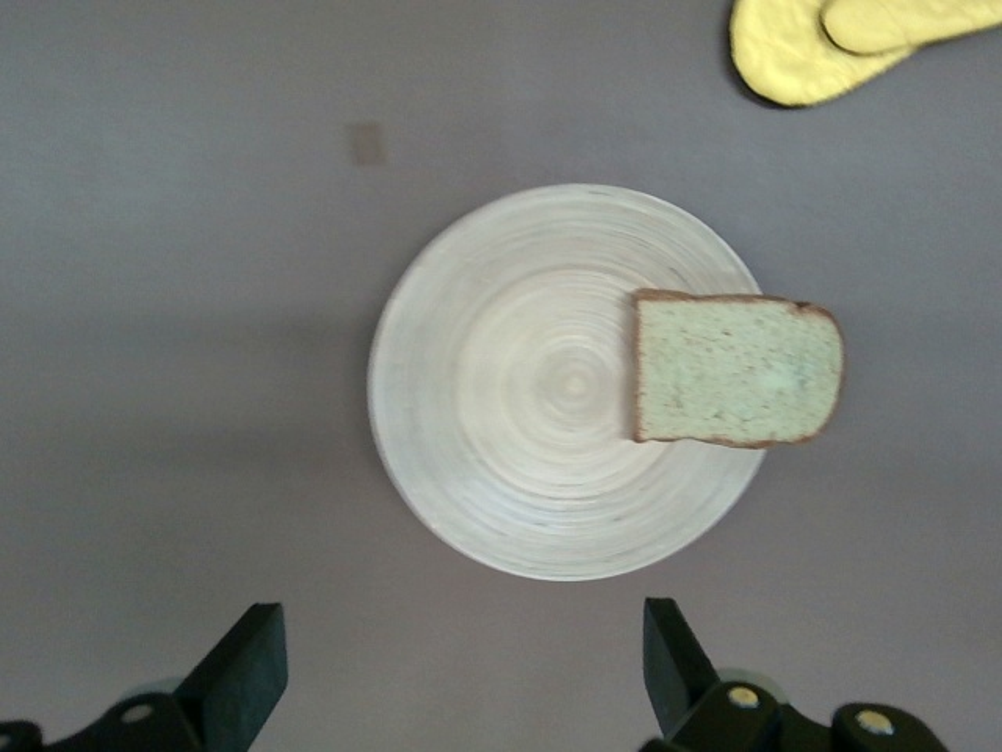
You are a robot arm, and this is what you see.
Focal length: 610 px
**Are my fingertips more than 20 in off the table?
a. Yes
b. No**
b

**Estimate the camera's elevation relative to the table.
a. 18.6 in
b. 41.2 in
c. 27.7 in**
a

